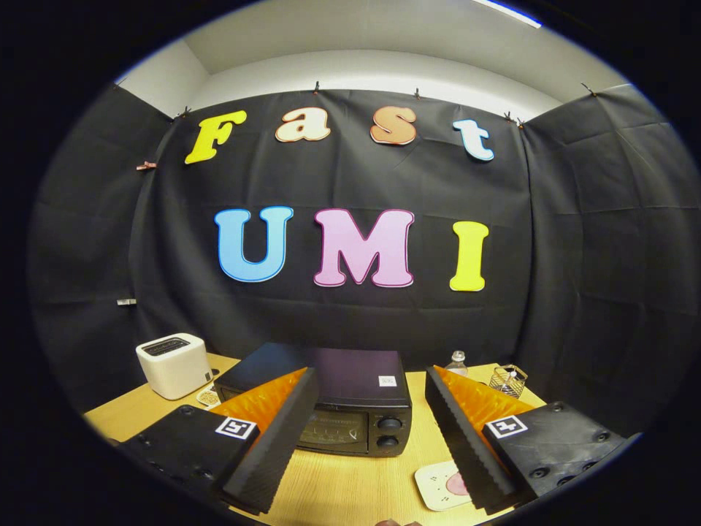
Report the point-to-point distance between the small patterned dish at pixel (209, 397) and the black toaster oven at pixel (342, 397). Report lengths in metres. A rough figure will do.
approx. 0.44 m
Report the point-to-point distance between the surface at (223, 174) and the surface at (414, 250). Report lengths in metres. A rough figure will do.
approx. 0.87 m
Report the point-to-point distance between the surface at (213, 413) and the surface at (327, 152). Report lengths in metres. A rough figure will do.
approx. 0.98 m
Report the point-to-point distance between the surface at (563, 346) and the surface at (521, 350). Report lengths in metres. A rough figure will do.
approx. 0.24 m
